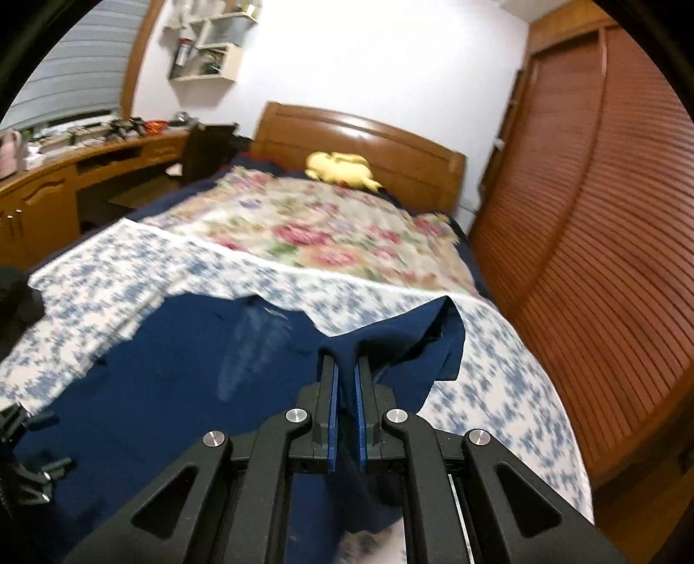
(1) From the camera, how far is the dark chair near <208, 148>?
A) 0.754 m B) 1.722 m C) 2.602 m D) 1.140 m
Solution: D)
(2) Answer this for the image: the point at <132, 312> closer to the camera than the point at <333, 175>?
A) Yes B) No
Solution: A)
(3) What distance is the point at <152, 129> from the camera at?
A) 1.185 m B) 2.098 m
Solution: A)
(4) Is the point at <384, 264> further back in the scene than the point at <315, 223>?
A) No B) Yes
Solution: A)
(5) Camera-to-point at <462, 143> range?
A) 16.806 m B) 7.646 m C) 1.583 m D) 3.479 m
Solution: C)
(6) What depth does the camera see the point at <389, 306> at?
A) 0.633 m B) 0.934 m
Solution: A)
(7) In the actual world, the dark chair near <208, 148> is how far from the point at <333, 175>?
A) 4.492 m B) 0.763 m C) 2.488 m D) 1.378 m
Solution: B)
